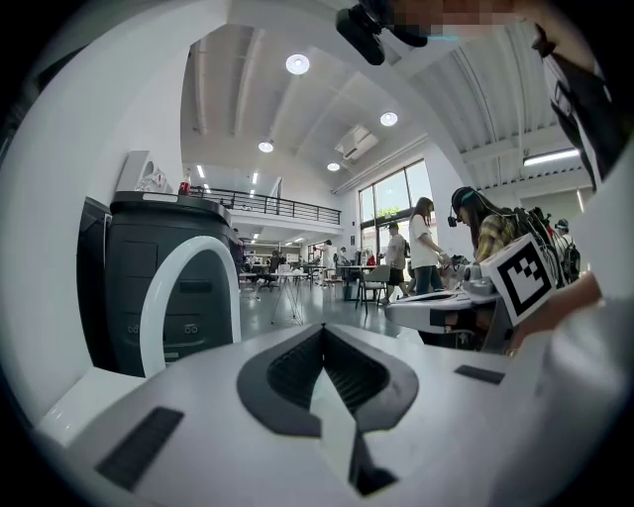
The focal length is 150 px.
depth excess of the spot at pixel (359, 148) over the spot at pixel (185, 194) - 397 centimeters
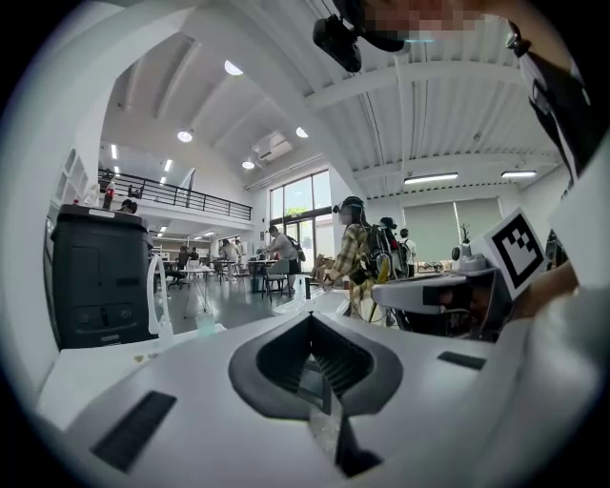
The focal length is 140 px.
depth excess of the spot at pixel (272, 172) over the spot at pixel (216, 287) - 234 centimeters
